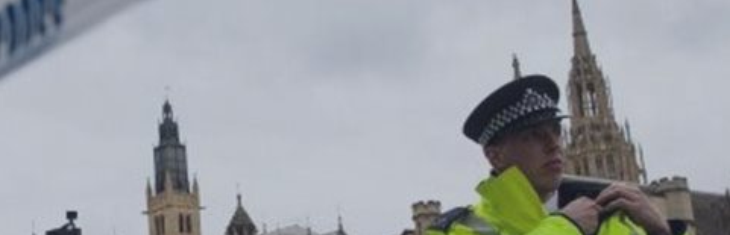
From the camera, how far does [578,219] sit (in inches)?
130

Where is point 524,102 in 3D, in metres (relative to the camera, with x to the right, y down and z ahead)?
(0.41, -0.04, 3.68)

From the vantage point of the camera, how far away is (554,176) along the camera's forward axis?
370 centimetres

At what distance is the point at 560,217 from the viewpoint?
3295 millimetres

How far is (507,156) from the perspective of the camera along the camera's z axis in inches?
146

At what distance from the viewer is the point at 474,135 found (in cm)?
386

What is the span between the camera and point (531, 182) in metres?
3.71

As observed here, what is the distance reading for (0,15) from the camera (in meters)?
2.71

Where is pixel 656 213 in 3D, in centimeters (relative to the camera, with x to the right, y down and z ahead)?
(72, 24, 355)

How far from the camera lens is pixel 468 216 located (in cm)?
363

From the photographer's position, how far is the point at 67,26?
253 centimetres
